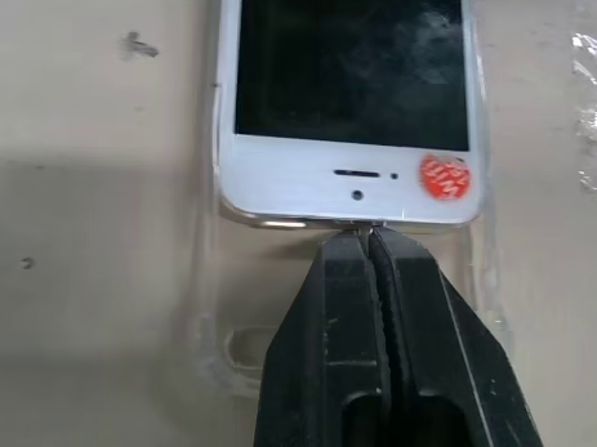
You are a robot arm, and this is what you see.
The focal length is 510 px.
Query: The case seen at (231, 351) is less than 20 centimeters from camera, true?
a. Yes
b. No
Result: a
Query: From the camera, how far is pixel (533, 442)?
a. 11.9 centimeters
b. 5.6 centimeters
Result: b
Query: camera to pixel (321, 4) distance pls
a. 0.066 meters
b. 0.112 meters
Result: b
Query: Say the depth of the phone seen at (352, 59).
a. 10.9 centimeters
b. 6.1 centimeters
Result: a
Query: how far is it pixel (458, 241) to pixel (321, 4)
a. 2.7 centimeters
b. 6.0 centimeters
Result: b
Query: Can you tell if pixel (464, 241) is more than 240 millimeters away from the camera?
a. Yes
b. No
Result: b
